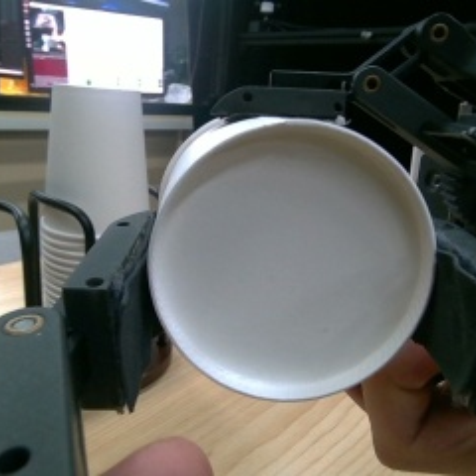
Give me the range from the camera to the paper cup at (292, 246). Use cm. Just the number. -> 9.0
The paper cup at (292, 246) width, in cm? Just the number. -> 5.8
